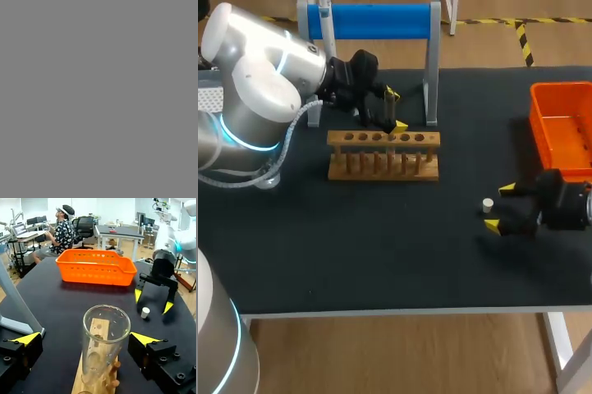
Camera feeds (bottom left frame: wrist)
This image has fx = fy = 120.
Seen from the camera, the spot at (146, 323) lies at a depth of 0.310 m.
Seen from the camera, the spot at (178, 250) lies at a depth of 0.359 m.
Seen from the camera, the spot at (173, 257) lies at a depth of 0.289 m.
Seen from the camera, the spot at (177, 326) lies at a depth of 0.299 m.
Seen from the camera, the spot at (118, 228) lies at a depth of 2.026 m.
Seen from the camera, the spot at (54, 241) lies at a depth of 1.508 m.
